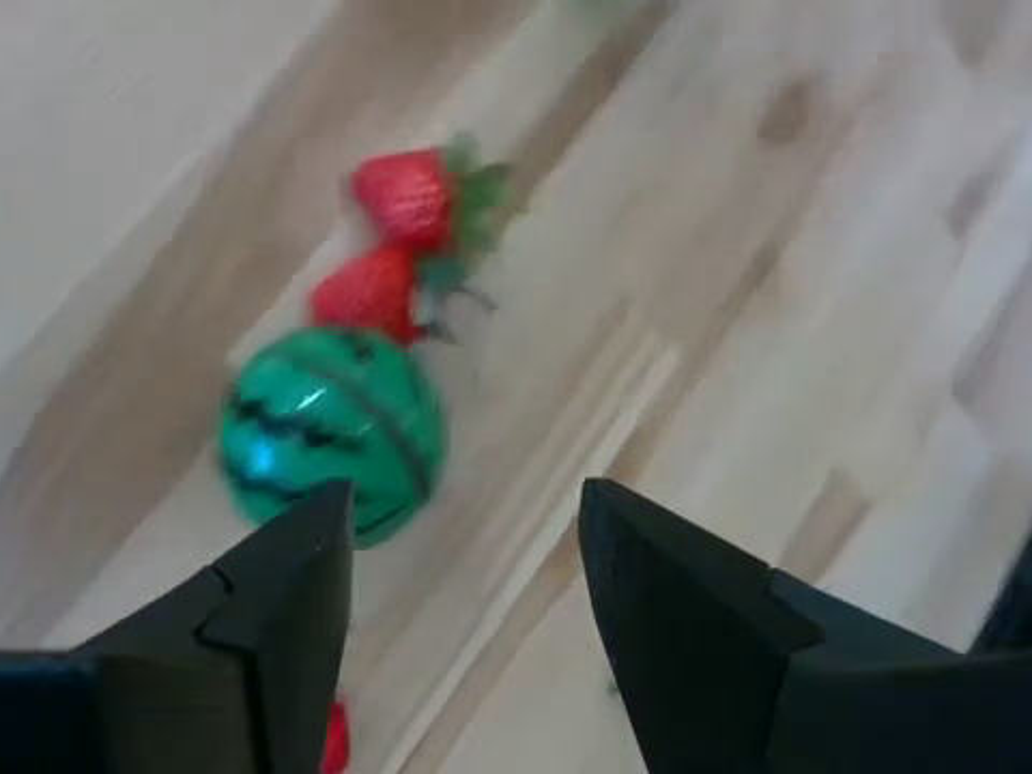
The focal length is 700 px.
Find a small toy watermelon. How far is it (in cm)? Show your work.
Position in the image: (334, 407)
Opposite edges: (223, 404), (443, 457)
Size in pixels = √((443 - 223)² + (457 - 404)²) = 226 px
Physical size ≈ 5.8 cm
Depth = focal length · physical size / size in pixels = 700 · 5.8 / 226 = 18.0 cm
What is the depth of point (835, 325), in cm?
29.9
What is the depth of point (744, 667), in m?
0.064
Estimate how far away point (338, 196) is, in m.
0.221
